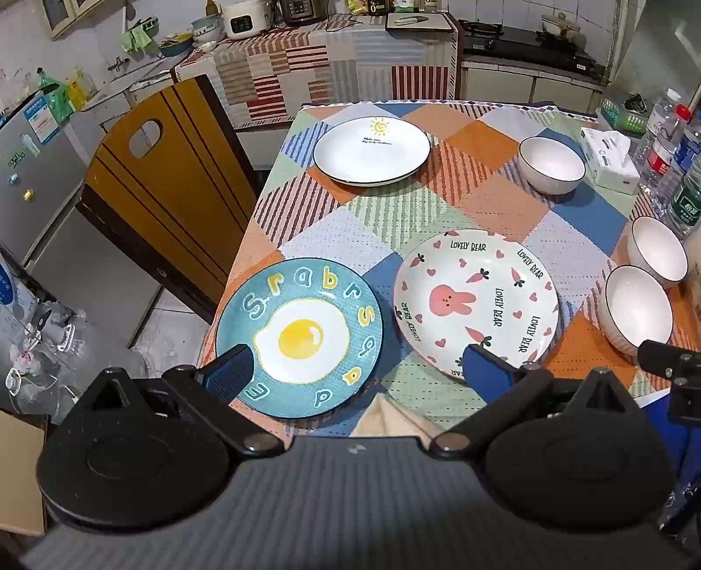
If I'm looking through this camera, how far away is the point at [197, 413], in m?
0.068 metres.
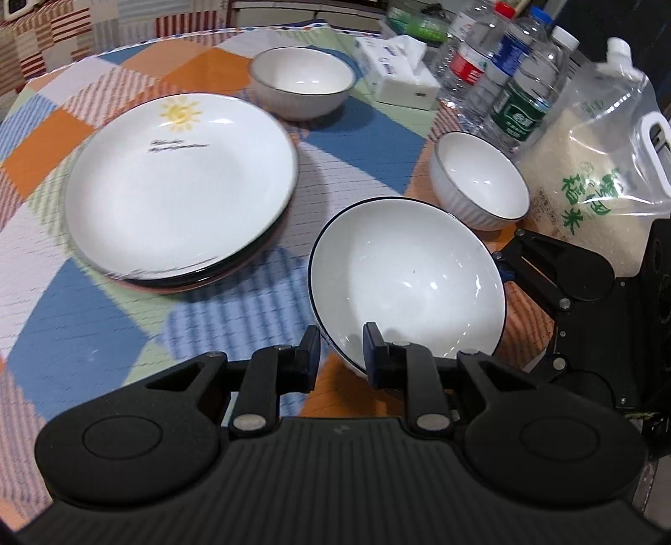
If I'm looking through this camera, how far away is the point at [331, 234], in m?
0.188 metres.
